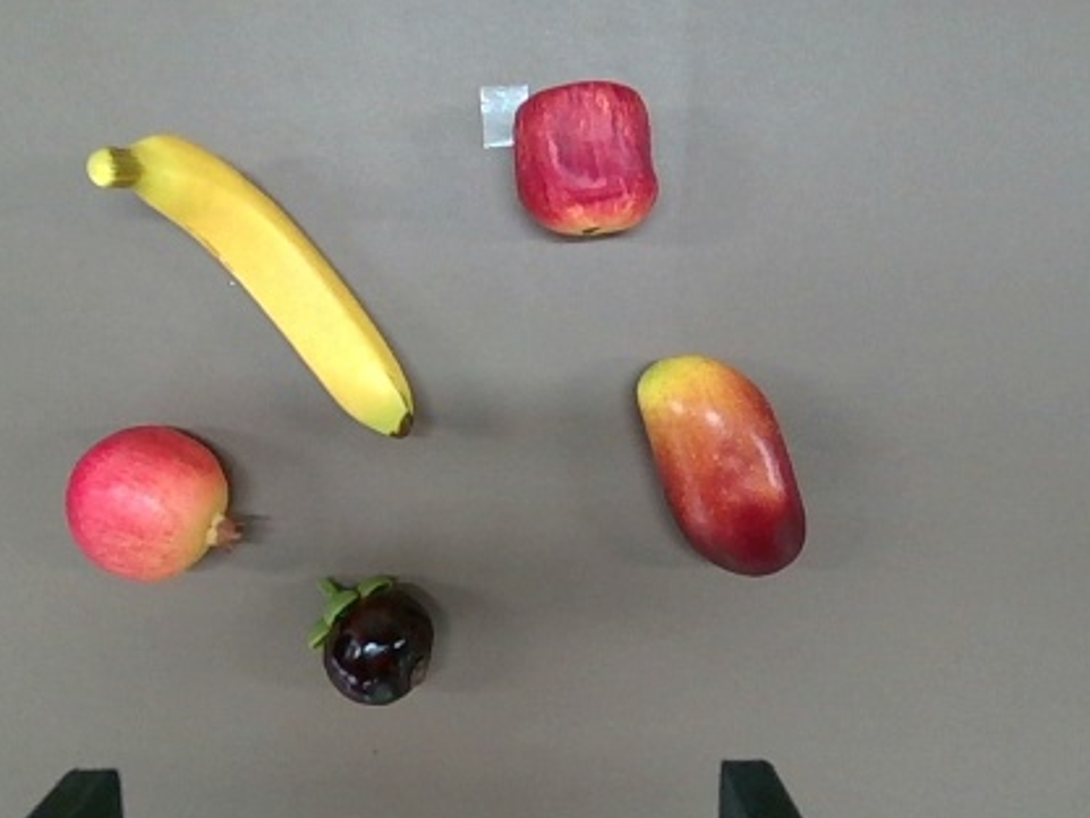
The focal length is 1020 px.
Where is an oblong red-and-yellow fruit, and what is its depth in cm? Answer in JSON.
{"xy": [722, 463], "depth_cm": 48.8}
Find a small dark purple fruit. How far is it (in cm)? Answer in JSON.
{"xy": [377, 644], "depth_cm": 51.9}
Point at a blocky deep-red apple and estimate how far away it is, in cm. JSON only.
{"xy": [584, 158], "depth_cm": 46.1}
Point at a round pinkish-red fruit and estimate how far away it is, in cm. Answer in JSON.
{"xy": [147, 503], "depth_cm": 49.0}
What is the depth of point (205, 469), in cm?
51.5
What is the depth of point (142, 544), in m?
0.49
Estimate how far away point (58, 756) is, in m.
0.59
